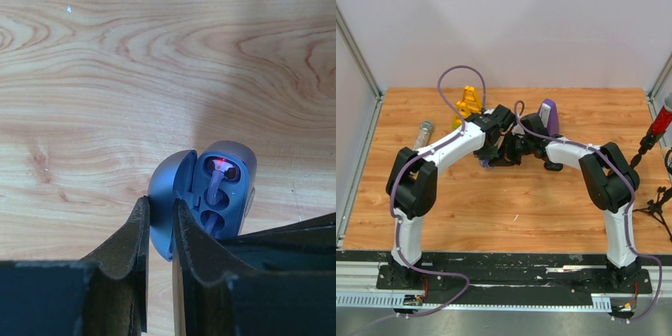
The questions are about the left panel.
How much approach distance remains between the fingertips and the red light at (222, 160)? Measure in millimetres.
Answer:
10 millimetres
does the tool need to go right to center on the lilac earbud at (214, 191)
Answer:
yep
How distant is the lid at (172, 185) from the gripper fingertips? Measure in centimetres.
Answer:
2.0 centimetres
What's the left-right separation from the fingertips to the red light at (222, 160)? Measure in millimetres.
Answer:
right: 27 millimetres
